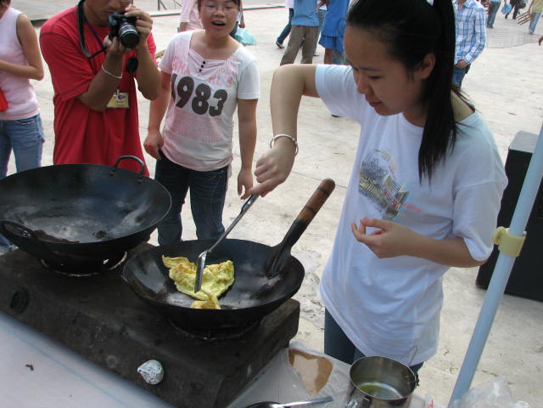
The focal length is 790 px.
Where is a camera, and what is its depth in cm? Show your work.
Location: (123, 29)
Endpoints: (113, 13), (135, 46)
Apparent size = sqrt((135 - 113)^2 + (46 - 13)^2) = 40 px
True size ≈ 9.9 cm
Distance from the camera = focal length * true size / apparent size = 790 * 9.9 / 40 = 195.5 cm
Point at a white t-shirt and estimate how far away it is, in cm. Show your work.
Location: (417, 206)
Endpoints: (392, 356), (412, 124)
Apparent size = sqrt((412 - 392)^2 + (356 - 124)^2) = 233 px
True size ≈ 46.9 cm
Distance from the camera = focal length * true size / apparent size = 790 * 46.9 / 233 = 159.0 cm
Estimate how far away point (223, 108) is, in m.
2.307
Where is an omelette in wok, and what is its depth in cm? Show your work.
Location: (209, 280)
Endpoints: (162, 261), (227, 288)
Apparent size = sqrt((227 - 162)^2 + (288 - 261)^2) = 70 px
True size ≈ 14.6 cm
Distance from the camera = focal length * true size / apparent size = 790 * 14.6 / 70 = 164.8 cm
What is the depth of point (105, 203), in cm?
183.9
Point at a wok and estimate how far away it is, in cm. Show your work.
Location: (244, 286)
Endpoints: (144, 300), (331, 191)
Apparent size = sqrt((331 - 144)^2 + (300 - 191)^2) = 216 px
True size ≈ 44.5 cm
Distance from the camera = focal length * true size / apparent size = 790 * 44.5 / 216 = 162.8 cm
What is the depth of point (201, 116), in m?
2.302
